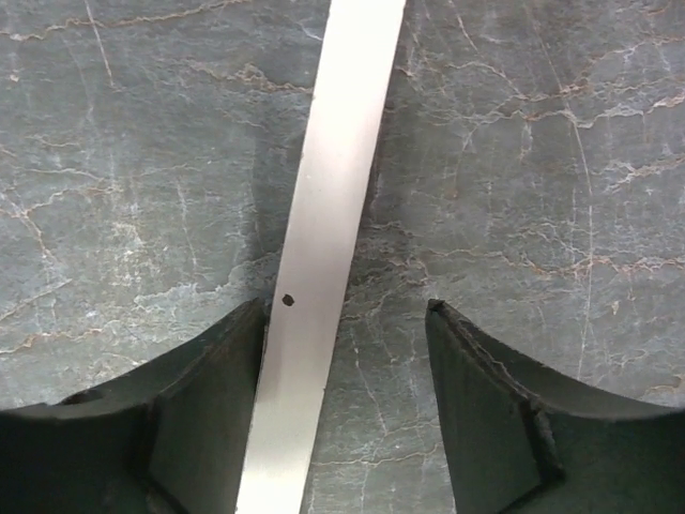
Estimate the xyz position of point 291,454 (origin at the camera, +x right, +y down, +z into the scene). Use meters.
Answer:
(-0.018, 0.070, 0.163)

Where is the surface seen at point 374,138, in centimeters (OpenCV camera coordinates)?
(1.0, -3.9, 15.1)

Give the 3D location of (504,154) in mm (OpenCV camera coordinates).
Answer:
(56, -35, 158)

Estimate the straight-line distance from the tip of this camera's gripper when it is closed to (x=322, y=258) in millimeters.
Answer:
19

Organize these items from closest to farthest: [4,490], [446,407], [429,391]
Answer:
[4,490]
[446,407]
[429,391]

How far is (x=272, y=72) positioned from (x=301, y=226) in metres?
0.049

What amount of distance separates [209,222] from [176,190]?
0.014 metres

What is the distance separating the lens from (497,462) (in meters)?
0.078

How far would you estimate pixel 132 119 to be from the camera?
142 millimetres

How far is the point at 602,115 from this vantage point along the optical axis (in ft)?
0.525

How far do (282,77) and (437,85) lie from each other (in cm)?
5.1

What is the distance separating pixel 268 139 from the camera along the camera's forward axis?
148 mm

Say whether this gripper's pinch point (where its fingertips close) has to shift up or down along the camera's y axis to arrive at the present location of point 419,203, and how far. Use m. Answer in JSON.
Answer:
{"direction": "up", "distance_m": 0.035}

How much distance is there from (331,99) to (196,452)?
10.9 centimetres

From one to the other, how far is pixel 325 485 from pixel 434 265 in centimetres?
8.9

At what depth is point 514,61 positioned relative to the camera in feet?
0.504

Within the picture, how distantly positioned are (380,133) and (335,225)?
0.033m

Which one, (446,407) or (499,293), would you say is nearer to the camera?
(446,407)

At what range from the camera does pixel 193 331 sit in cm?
15.3

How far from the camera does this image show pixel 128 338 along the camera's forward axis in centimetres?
15.1

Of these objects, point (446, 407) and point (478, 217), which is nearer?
point (446, 407)

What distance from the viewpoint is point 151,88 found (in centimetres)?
14.1

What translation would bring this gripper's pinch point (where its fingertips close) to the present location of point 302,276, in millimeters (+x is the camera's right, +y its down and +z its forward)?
(-14, -11, 5)

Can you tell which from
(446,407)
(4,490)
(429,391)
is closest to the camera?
(4,490)

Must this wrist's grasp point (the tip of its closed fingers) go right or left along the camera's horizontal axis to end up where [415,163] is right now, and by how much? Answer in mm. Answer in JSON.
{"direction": "right", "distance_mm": 24}

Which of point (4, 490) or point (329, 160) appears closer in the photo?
point (4, 490)

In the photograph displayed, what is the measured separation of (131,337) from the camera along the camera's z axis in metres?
0.151
